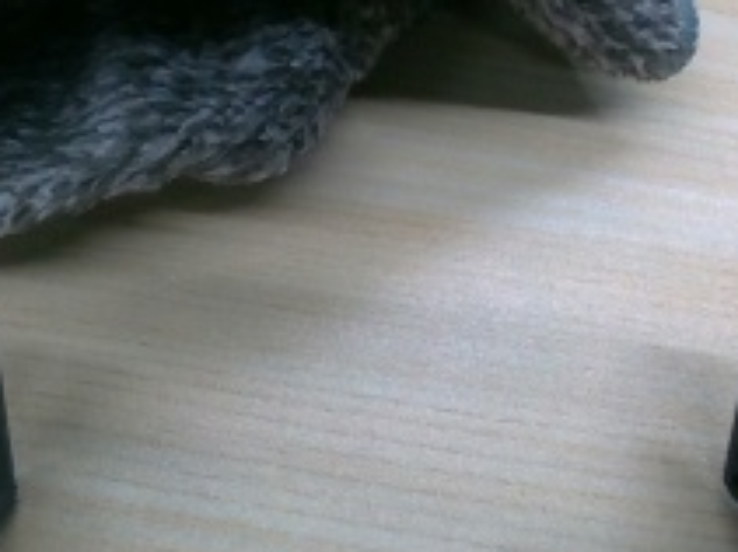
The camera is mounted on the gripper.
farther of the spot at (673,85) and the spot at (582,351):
The spot at (673,85)
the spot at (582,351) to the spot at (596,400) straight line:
0.7 centimetres
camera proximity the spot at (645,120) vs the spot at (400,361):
The spot at (400,361)
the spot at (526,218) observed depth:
12.0 centimetres
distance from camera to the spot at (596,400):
10.7 centimetres
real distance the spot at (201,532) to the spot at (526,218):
6.7 centimetres
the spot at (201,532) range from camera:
9.2 centimetres
